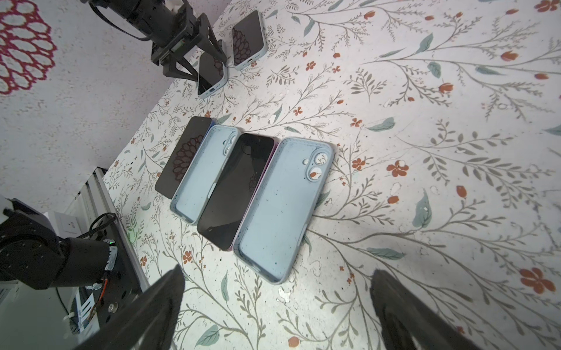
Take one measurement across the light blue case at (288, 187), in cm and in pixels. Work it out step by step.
Real size ≈ 15.4 cm
Opposite edges: (256, 271), (307, 140)
Apparent size = √((307 − 256)² + (271 − 140)²) = 141 px
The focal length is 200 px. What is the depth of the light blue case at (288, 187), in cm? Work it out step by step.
Distance = focal length × real size ÷ apparent size = 200 × 15.4 ÷ 141 = 21.8 cm
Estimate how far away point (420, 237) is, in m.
0.160
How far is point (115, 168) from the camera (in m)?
0.471
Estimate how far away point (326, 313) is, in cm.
16.8
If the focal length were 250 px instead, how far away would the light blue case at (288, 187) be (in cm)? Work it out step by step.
Distance = focal length × real size ÷ apparent size = 250 × 15.4 ÷ 141 = 27.3 cm
